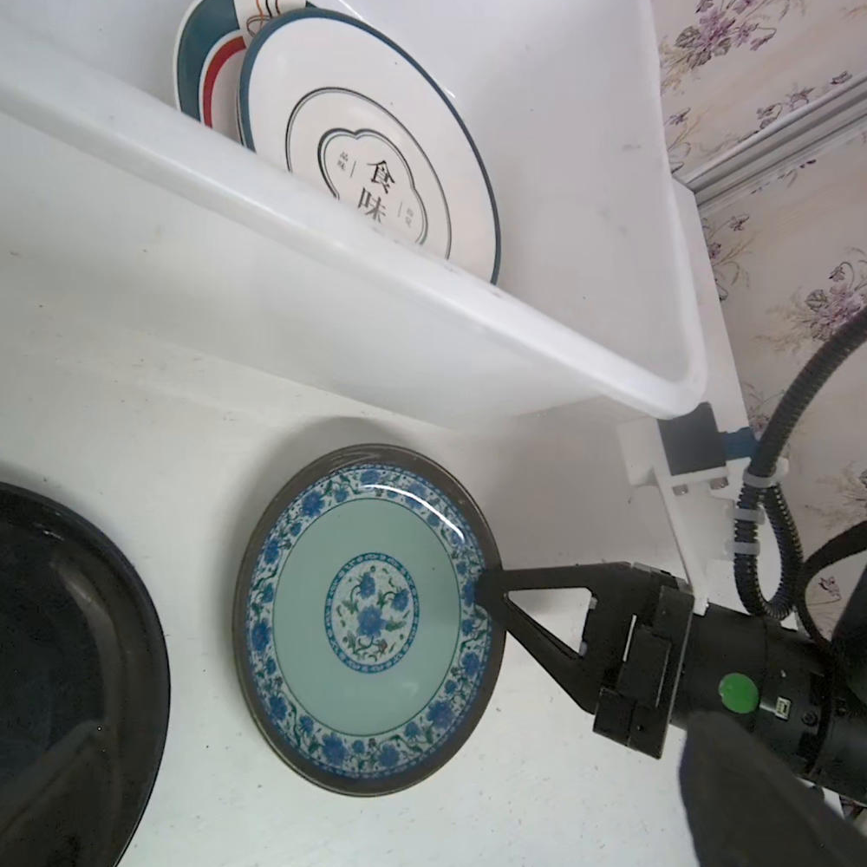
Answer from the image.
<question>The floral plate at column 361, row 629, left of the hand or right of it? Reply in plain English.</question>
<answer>To bring the tool in line with the floral plate at column 361, row 629, nudge it left.</answer>
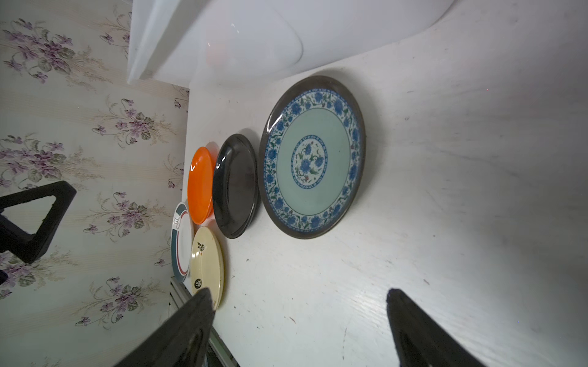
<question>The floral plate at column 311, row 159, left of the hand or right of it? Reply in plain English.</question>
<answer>To bring the tool in line with the floral plate at column 311, row 159, nudge it right.</answer>
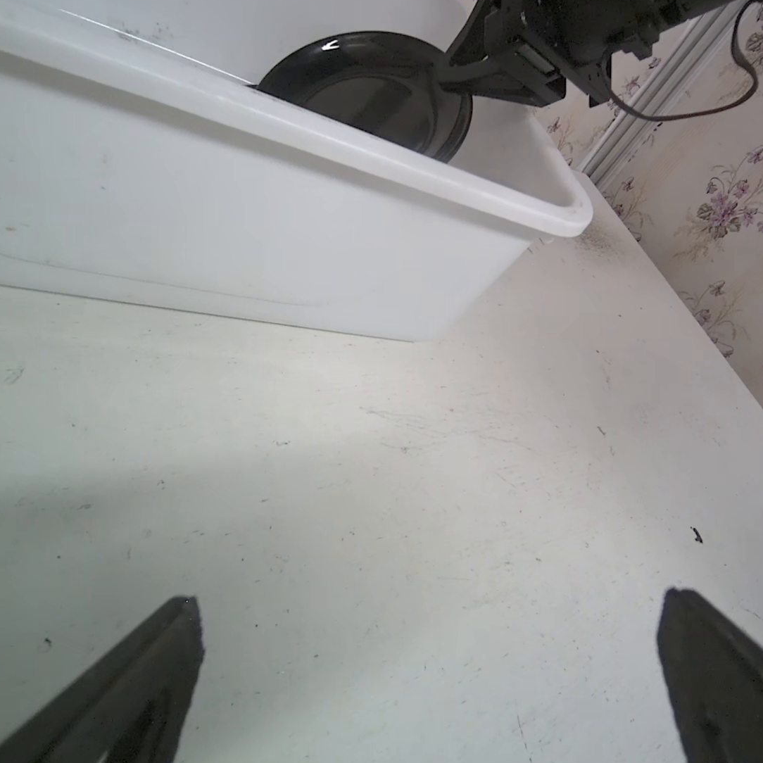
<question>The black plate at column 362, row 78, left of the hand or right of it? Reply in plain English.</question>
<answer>To bring the tool in line with the black plate at column 362, row 78, nudge it left.</answer>
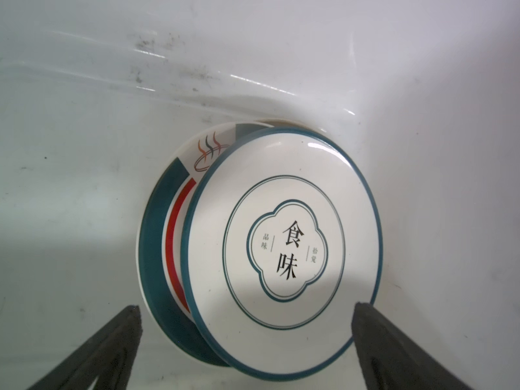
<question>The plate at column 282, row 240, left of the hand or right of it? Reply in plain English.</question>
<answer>To bring the tool in line with the plate at column 282, row 240, nudge it right.</answer>
